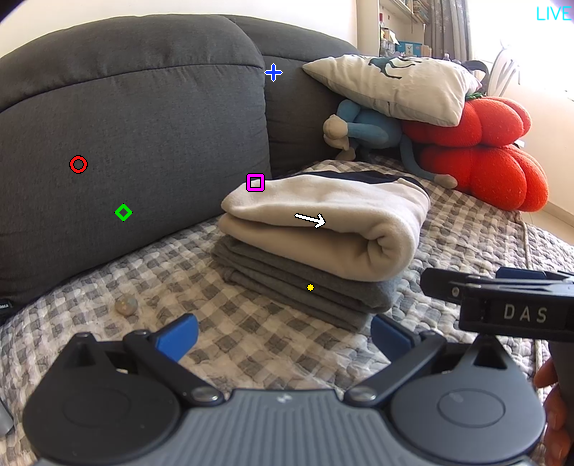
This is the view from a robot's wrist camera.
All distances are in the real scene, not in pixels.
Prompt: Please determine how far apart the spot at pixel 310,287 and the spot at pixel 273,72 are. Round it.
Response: 49 cm.

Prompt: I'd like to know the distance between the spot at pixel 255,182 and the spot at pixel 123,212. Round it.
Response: 18 cm.

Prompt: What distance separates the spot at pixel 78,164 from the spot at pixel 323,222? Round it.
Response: 29 cm.

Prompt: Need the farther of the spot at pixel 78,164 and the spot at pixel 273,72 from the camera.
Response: The spot at pixel 273,72.

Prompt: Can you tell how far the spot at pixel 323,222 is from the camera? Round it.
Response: 21 cm.

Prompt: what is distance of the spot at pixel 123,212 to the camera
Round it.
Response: 29 cm.

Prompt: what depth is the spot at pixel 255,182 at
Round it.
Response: 27 cm.

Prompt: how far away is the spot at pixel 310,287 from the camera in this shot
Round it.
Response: 24 cm.

